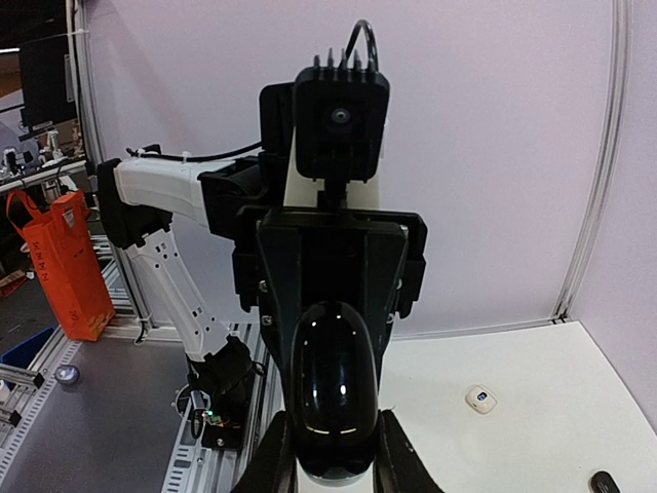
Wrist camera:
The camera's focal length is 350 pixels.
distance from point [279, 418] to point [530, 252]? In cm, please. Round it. My estimate is 75 cm.
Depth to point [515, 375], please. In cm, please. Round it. Roughly 59 cm.
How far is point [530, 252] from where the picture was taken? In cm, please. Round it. The camera is 68 cm from point [530, 252].
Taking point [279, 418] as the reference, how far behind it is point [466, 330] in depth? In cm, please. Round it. Point [466, 330] is farther by 68 cm.
